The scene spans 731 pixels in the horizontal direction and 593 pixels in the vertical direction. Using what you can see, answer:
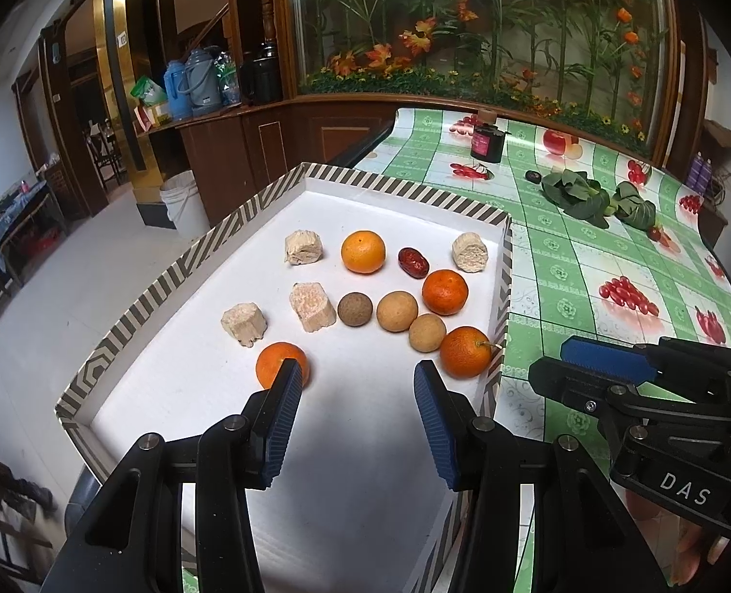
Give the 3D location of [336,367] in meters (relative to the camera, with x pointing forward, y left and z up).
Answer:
(0.180, 0.018, -0.044)

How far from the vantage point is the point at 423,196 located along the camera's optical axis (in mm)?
277

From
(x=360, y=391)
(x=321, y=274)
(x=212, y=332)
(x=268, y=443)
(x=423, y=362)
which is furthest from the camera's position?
(x=321, y=274)

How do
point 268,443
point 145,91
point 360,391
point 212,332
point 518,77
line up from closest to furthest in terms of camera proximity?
point 268,443, point 360,391, point 212,332, point 518,77, point 145,91

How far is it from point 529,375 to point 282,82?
1457 mm

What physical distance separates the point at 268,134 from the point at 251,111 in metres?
0.154

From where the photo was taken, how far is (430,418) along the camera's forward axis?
0.095m

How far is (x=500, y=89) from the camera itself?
95.0 cm

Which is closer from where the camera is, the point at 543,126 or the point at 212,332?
the point at 212,332

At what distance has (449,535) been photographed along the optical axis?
0.296 ft

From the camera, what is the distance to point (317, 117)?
1.175 metres

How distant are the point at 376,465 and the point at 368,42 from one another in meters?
1.409

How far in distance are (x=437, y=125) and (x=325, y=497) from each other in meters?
0.630

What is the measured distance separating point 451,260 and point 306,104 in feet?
4.144

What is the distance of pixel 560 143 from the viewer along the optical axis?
1.465ft

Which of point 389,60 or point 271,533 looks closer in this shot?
point 271,533

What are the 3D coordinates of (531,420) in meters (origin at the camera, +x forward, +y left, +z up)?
(0.153, -0.103, -0.077)

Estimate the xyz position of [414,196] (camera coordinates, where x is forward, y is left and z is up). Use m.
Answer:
(0.281, -0.049, 0.099)

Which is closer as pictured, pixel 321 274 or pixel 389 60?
pixel 321 274

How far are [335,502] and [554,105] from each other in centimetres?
147.5

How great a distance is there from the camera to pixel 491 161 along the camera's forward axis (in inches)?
17.44

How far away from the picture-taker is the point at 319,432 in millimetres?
151

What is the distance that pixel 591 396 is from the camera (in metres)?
0.089
